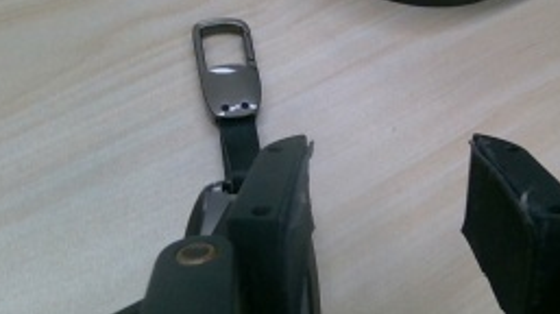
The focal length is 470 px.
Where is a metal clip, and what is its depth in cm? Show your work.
Location: (229, 81)
Opposite edges: (199, 73), (254, 63)
Size in the image = √((254 − 199)² + (73 − 63)²) = 56 px
Actual size ≈ 2.0 cm
Distance from the camera = focal length × actual size / size in the image = 470 × 2.0 / 56 = 16.8 cm
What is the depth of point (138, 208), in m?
0.15
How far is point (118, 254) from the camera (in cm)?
14.8
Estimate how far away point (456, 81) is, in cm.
19.9
